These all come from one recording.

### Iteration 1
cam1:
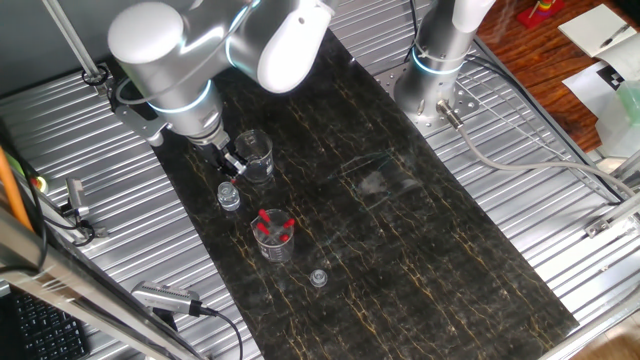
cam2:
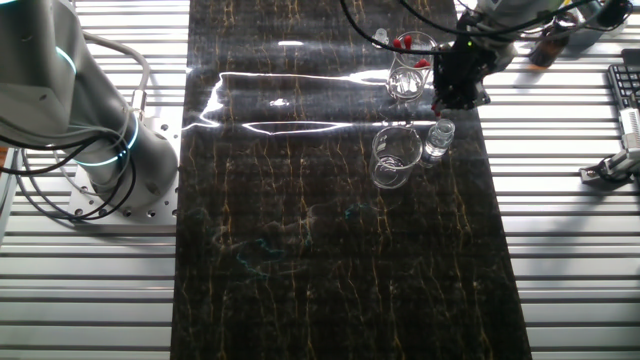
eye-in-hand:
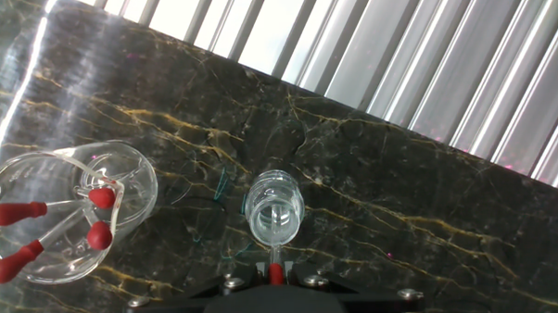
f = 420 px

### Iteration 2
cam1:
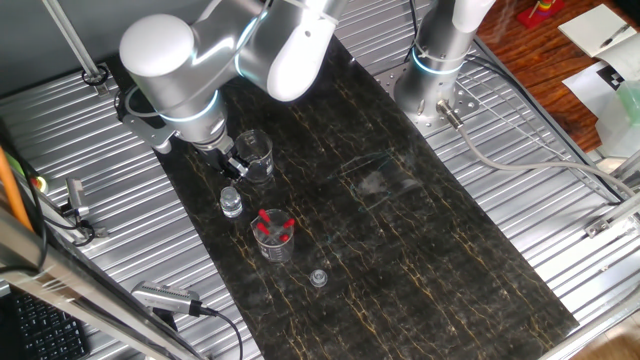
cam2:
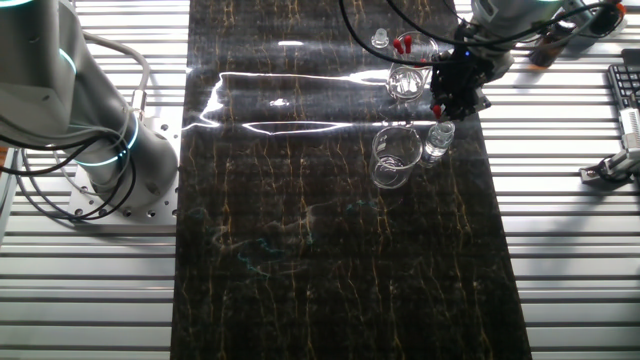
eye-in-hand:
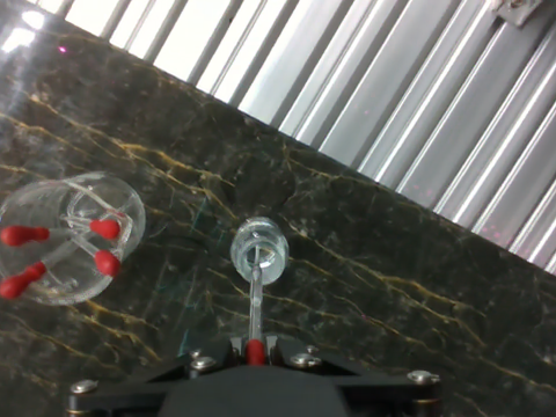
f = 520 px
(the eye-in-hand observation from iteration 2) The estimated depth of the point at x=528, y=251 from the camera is 19 inches.
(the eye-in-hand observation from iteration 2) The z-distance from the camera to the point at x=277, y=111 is 18 inches.
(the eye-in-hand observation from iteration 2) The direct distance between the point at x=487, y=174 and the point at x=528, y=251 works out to 3 inches.
